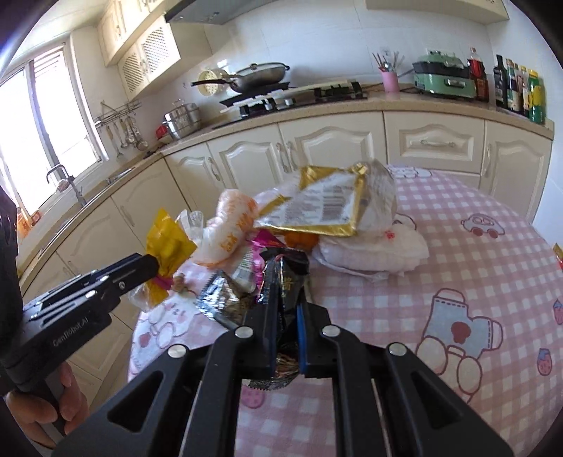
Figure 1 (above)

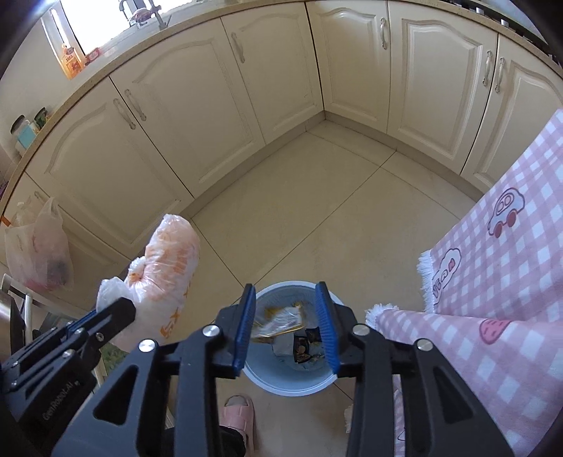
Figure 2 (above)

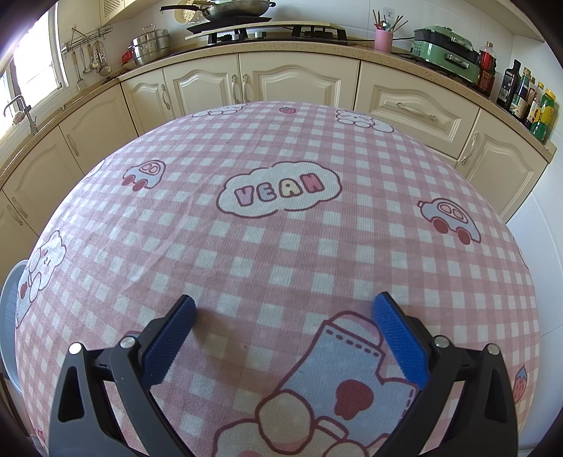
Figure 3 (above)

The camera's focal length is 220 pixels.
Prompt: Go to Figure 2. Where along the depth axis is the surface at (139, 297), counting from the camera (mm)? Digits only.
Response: 115

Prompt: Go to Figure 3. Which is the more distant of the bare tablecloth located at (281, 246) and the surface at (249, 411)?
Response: bare tablecloth located at (281, 246)

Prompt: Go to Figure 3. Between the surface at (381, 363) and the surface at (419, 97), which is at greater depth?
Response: surface at (419, 97)

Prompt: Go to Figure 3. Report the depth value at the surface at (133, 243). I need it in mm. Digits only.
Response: 136

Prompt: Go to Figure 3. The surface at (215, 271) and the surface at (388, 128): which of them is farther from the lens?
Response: surface at (388, 128)

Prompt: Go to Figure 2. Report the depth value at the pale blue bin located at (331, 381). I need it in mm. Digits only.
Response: 321

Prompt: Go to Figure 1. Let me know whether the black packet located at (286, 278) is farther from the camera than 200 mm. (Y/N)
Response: N.

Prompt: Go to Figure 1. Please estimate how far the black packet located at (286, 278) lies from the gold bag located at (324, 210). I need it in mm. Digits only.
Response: 91

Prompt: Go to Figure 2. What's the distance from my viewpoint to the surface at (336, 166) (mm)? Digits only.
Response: 931

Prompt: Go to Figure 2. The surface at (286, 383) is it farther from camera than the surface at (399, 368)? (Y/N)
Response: Y.

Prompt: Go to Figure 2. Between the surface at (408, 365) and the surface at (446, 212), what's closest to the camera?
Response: surface at (408, 365)

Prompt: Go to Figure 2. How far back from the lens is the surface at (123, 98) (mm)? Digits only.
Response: 434

